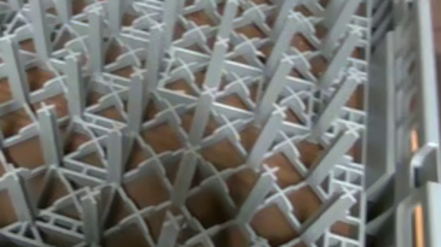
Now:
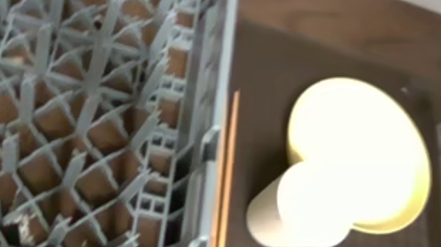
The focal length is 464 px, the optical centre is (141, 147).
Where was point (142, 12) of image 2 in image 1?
[308, 45]
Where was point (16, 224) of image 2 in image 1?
out of view
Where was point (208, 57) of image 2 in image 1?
[398, 79]
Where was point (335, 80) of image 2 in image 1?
out of view
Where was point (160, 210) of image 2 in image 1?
out of view
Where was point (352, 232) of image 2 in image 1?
out of view
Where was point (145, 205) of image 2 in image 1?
out of view
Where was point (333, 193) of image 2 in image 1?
out of view
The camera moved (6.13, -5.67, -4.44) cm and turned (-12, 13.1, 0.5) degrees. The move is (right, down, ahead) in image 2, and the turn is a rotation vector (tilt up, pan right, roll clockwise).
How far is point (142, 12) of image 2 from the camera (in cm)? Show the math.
Match in image 1: (308, 45)
Lens distortion: small
With the camera's turn undone = (308, 45) rotated by (12, -13.1, -0.5) degrees = (201, -56)
Shift in y = -56 - 12 = -68 px
Pixels from centre = -56 - 147 = -203 px
Depth = (focal length * move down - pixels from centre * move ahead) / shift = (464 * (-5.67) - (-203) * (-4.44)) / (-68) = (-2630.88 - 901.32) / (-68) = -3532.2 / (-68) = 51.9 cm
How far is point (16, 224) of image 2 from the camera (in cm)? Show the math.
Match in image 1: out of view, so can't triangulate
Depth: about 41.2 cm
